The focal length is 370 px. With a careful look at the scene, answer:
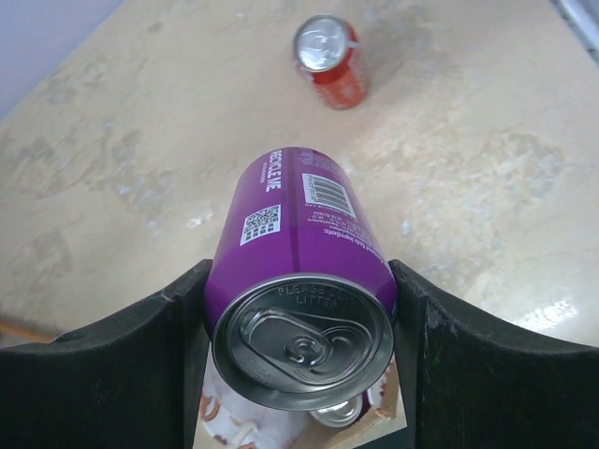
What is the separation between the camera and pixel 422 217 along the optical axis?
1.391ft

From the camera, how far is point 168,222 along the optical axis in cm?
52.5

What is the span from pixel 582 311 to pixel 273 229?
406mm

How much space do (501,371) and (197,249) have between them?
485mm

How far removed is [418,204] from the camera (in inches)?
16.72

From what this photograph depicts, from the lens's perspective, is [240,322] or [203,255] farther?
[203,255]

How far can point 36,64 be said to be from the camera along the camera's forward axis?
0.57 m

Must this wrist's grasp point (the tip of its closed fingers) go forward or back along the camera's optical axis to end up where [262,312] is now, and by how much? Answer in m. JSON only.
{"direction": "back", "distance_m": 0.043}

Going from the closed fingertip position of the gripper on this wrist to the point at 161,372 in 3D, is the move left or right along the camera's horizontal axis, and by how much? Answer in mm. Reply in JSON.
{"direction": "left", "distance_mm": 35}

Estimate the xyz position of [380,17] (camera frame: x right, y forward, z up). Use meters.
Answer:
(0.089, 0.433, 0.253)

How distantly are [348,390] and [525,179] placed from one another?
36.7 cm

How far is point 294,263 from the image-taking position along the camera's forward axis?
0.11 meters

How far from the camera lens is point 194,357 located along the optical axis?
0.384 feet

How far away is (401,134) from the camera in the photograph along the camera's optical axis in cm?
42.9

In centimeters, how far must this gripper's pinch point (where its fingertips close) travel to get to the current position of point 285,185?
3.4

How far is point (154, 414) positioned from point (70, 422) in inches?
1.18

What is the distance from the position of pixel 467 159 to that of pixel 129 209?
1.530 ft

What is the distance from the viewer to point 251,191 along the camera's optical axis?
0.504 ft

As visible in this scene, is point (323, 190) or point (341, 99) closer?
point (323, 190)

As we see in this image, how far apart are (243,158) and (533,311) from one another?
387 millimetres

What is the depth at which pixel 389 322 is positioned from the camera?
11.1cm

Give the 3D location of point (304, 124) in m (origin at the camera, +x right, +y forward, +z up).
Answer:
(-0.001, 0.463, 0.132)

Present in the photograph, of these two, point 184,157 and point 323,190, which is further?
point 184,157

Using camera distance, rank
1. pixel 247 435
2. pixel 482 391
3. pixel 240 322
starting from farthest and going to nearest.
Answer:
pixel 247 435 → pixel 240 322 → pixel 482 391

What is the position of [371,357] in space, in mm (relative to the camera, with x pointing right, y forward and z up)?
(21, 115, -40)

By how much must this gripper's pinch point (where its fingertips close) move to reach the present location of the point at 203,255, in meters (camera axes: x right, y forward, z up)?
(-0.140, 0.360, -0.021)

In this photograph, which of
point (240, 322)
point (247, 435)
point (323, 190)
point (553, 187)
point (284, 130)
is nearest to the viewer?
point (240, 322)
